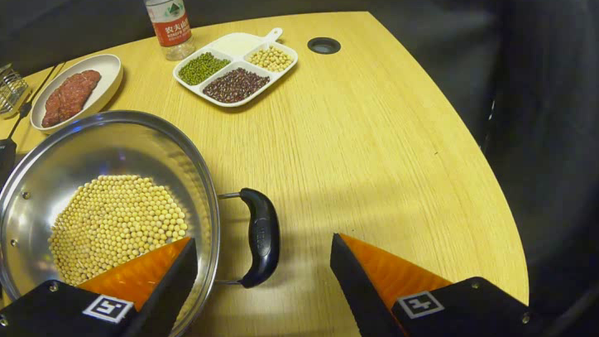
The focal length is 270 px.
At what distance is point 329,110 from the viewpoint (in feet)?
1.008

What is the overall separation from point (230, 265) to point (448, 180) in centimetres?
23.3

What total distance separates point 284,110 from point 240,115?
54mm

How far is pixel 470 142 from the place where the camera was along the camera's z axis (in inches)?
10.79

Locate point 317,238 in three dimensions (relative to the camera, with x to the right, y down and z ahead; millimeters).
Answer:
(17, 70, 226)

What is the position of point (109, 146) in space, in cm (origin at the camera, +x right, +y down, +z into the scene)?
(-21.0, -2.1, 23.9)

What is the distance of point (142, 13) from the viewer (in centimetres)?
38.9

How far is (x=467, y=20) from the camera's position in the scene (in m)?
0.391

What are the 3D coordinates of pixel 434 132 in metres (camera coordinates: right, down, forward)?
(0.163, -0.043, 0.284)

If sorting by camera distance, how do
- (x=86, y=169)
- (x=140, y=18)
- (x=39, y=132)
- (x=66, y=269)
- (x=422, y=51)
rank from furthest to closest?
(x=422, y=51) > (x=140, y=18) > (x=39, y=132) > (x=86, y=169) > (x=66, y=269)

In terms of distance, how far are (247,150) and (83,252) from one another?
0.760ft

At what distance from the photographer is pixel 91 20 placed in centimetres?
35.4

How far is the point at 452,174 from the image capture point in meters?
0.254

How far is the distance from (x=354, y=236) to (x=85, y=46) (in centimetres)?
69.4

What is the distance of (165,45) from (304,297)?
44.4 cm

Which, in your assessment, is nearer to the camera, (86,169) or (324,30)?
(86,169)

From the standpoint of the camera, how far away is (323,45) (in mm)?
386

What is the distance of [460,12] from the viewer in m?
0.384

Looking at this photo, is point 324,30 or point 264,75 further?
point 324,30

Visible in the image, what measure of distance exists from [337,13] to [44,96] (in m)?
0.636

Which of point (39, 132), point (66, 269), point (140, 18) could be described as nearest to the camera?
point (66, 269)

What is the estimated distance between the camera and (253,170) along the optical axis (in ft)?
0.871

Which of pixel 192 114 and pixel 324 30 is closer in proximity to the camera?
pixel 192 114
